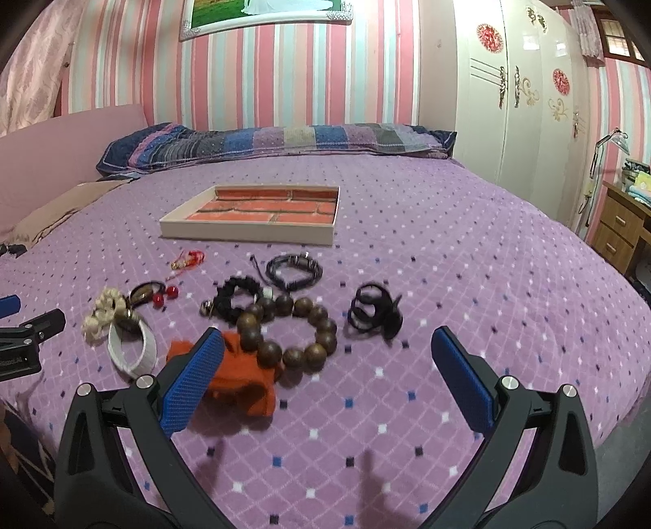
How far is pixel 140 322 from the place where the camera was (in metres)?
0.199

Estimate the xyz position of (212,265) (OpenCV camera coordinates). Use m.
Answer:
(-0.158, 0.009, 0.331)

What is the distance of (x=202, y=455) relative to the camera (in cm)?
13.0

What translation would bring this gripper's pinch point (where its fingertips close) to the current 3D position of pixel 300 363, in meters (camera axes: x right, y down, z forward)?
(-0.021, 0.047, 0.059)

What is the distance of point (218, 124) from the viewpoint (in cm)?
163.6

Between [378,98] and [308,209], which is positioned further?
[378,98]

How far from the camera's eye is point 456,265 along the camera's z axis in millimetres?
325

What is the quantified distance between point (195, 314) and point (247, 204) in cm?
36.5

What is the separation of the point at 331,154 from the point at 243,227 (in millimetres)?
959

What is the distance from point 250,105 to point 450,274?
6.185 ft

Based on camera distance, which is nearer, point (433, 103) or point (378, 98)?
point (433, 103)

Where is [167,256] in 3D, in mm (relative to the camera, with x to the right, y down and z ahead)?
(-258, -5, 355)

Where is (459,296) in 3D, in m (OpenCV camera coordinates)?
(0.161, 0.045, 0.268)

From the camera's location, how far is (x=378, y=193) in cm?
63.1

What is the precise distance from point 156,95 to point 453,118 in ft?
7.401

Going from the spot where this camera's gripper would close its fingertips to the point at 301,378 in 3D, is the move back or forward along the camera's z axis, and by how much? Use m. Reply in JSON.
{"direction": "forward", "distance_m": 0.065}

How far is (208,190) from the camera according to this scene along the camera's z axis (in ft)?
1.879

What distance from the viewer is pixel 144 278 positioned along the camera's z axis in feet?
0.983

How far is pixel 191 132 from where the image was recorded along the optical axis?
59.53 inches

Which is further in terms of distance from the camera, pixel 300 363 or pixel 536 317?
pixel 536 317

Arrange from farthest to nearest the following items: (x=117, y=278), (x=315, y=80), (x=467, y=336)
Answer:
(x=315, y=80)
(x=117, y=278)
(x=467, y=336)

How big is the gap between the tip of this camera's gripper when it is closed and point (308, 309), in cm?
12.5

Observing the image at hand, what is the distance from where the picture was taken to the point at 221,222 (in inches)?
15.22

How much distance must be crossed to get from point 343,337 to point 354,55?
199.0cm

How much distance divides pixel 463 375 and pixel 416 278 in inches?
9.50

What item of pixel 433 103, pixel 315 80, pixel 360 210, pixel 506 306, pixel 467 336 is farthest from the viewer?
pixel 315 80

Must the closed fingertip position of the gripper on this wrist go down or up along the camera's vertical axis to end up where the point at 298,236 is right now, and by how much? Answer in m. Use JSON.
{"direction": "up", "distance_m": 0.072}
